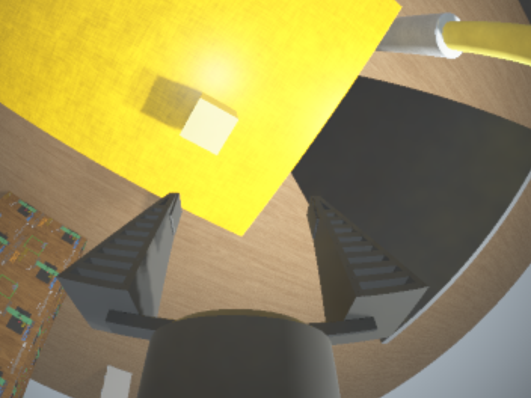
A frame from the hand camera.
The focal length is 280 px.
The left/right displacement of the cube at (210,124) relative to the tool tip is 2.0 inches to the left.
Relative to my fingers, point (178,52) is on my left.
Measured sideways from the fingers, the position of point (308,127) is 4.0 inches to the right.
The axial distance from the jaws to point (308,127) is 12.5 inches.
